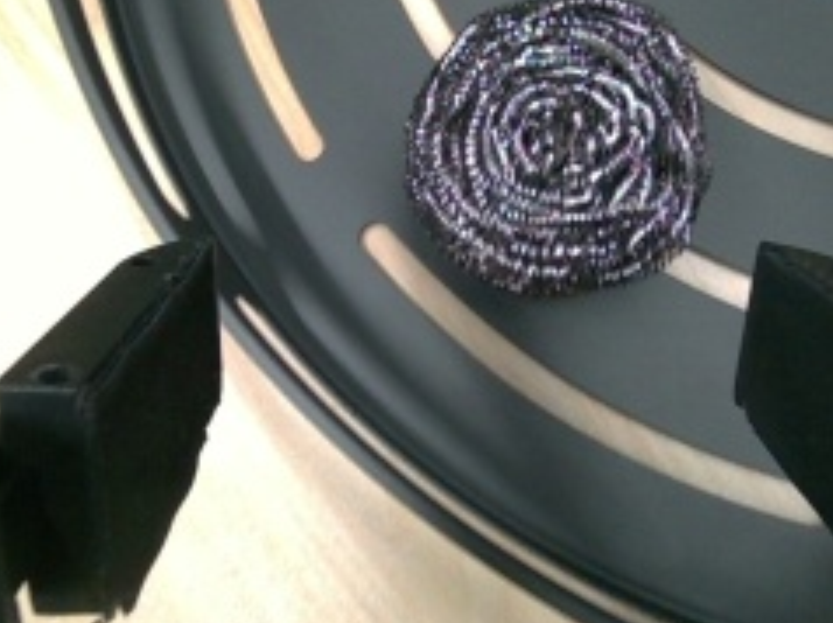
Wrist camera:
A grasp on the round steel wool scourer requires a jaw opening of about 5.5 cm.
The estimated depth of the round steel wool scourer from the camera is 13.7 cm.
